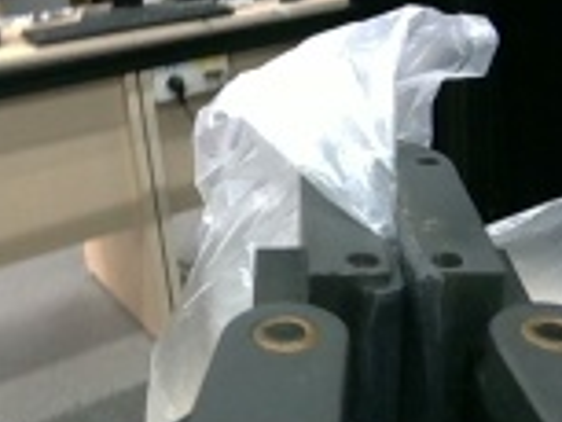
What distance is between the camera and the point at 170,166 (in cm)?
177.2

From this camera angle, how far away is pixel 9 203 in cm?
161.6

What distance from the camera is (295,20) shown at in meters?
1.327

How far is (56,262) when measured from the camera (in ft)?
8.141

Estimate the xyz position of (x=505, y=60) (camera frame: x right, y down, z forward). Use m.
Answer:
(0.408, -0.275, 1.423)

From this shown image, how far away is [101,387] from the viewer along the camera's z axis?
1.855m

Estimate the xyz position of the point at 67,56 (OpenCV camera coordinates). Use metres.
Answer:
(-0.292, -0.213, 1.091)

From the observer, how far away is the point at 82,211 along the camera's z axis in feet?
5.604

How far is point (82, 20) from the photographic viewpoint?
1.770 meters

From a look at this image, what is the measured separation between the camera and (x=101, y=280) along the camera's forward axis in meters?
2.299

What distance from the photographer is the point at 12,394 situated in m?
1.854

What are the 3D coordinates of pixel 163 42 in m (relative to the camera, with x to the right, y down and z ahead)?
(-0.174, -0.252, 1.178)
